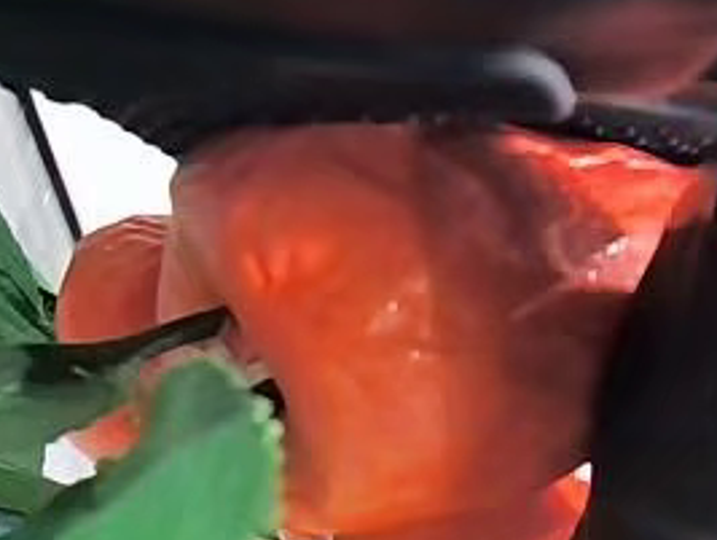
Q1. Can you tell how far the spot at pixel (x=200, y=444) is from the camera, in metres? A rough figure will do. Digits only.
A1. 0.07

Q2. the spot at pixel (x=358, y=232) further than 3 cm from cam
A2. Yes

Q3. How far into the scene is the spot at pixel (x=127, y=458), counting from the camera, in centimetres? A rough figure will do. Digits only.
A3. 7

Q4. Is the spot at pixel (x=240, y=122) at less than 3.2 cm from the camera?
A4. No

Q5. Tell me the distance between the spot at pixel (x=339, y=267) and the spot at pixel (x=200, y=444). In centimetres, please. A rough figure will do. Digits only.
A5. 2

